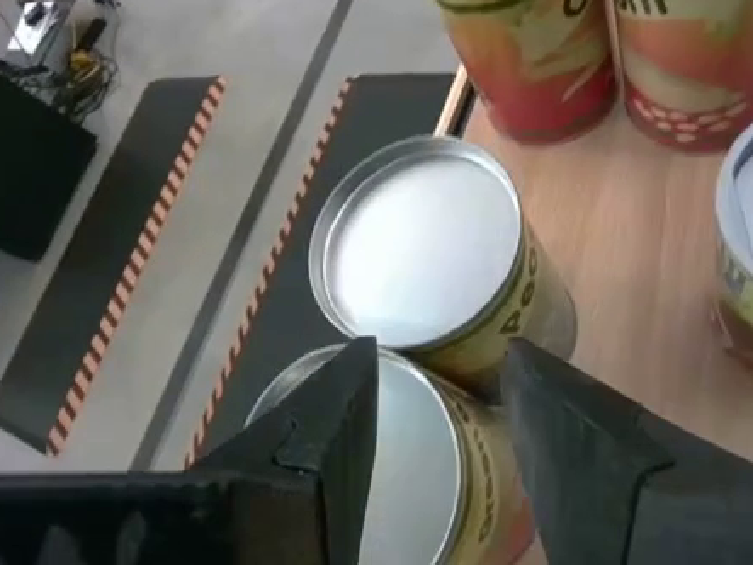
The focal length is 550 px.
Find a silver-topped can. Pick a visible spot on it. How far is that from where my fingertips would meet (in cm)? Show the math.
Where the fingertips would meet: pixel (441, 360), depth: about 11.0 cm
Silver-topped can: pixel (432, 273), depth: about 15.6 cm
Forward = object depth - fingertip depth = 15.6 - 11.0 = 4.6 cm
Right of the fingertips: about 0.2 cm
Down from the fingertips: about -1.6 cm
Straight-line distance = sqrt(forward^2 + right^2 + down^2) = sqrt(4.6^2 + 0.2^2 + (-1.6)^2) = 4.9 cm
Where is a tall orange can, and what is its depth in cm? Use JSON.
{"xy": [519, 2], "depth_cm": 19.1}
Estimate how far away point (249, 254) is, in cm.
169.5
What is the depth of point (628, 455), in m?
0.061
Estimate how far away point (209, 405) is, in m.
1.537
